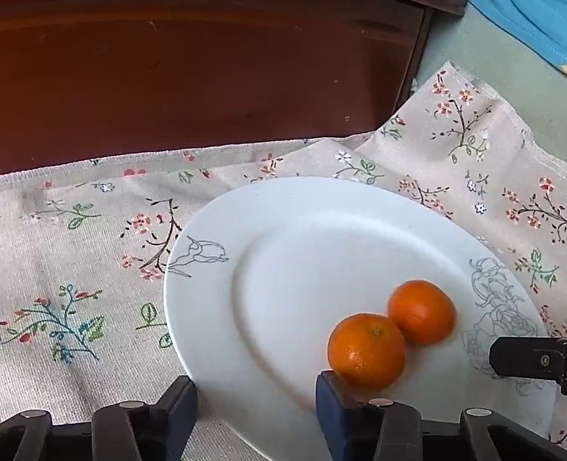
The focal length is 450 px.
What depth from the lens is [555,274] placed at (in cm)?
28.4

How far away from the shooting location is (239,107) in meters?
0.289

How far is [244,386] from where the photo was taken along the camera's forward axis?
161 millimetres

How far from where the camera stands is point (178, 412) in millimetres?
114

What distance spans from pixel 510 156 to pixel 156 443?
0.288m

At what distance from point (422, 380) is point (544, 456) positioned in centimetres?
12.1

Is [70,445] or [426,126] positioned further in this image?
[426,126]

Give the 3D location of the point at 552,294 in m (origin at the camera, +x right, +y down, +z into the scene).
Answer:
(0.191, 0.040, 0.275)

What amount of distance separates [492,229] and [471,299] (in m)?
0.104

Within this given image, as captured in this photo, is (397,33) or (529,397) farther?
(397,33)

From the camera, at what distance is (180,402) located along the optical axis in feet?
0.386

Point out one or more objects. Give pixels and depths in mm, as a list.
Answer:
- white plate (302,246): 240 mm

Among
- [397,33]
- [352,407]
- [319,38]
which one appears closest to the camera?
[352,407]

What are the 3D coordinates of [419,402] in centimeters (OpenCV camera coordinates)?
(6.0, 7.3, 17.9)

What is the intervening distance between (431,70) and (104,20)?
265 mm

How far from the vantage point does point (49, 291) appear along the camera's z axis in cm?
18.4

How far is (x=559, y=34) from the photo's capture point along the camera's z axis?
249mm

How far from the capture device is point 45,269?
0.631ft
